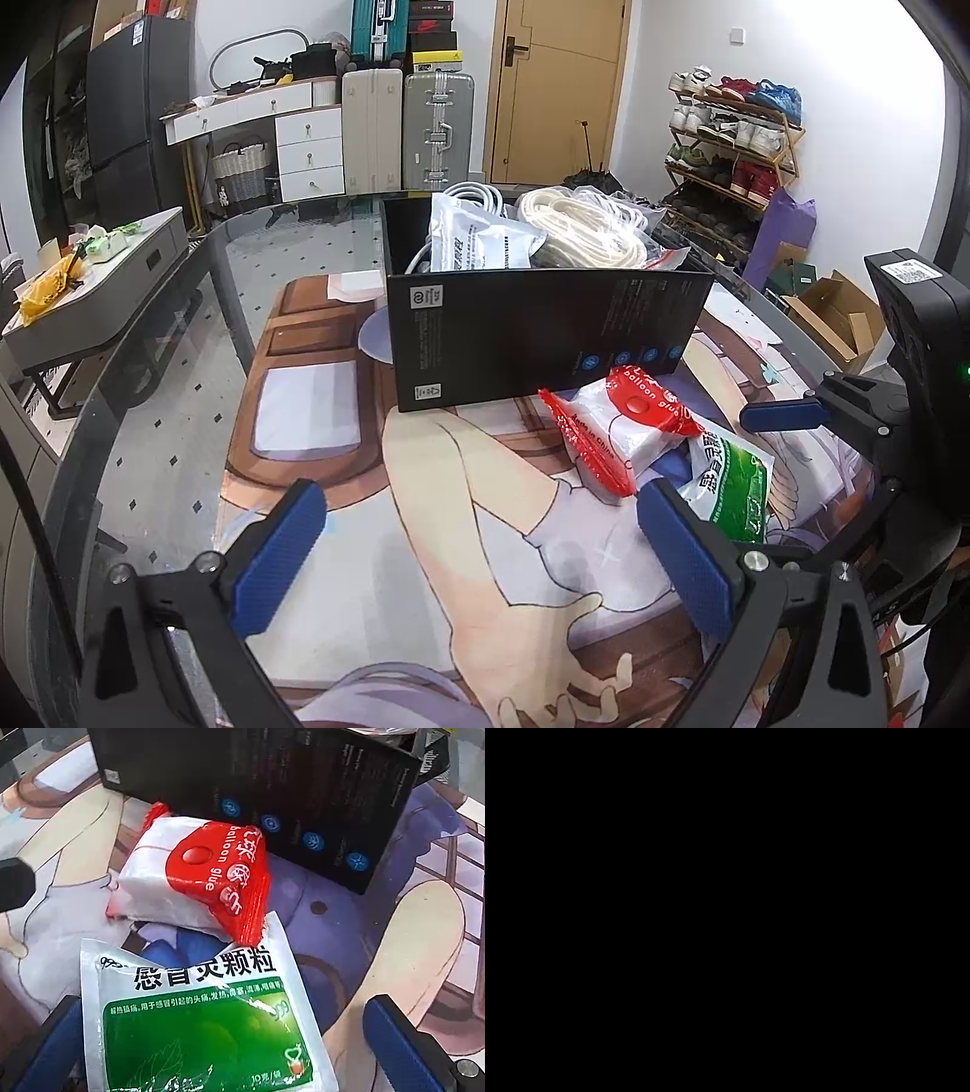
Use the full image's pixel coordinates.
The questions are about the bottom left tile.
How wide is the red-and-white pack near (193, 880) from the gripper's point of view? Tell me briefly.
I'd say 0.059 m.
The printed mat near (416, 913) — depth? Tell me briefly.
The camera is 0.141 m from the printed mat near (416, 913).
